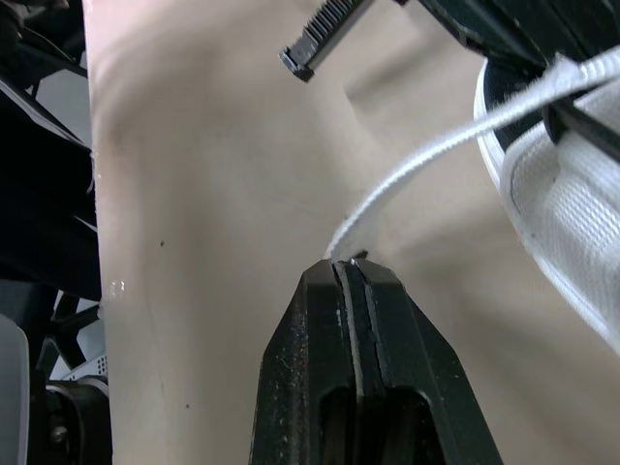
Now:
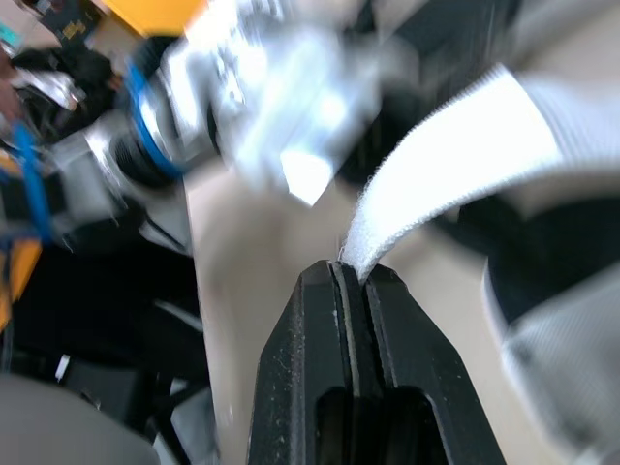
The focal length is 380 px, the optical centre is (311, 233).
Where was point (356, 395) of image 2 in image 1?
on the gripper
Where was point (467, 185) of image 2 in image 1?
moved
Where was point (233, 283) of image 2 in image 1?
[142, 130]
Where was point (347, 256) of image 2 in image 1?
moved
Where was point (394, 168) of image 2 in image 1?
moved
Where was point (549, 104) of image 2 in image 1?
moved
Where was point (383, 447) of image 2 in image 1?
on the gripper
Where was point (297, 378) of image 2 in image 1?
on the gripper
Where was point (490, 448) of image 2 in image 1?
on the gripper
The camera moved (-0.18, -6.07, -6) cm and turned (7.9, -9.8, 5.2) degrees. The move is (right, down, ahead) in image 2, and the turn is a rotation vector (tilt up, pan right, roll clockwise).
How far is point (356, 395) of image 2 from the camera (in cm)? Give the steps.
Same point in image 1: it moves with the camera, so can't triangulate
Estimated depth ~ 5.5 cm
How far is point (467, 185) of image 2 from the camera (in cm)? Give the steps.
Same point in image 1: it moved, so can't triangulate
Estimated depth ~ 6.5 cm
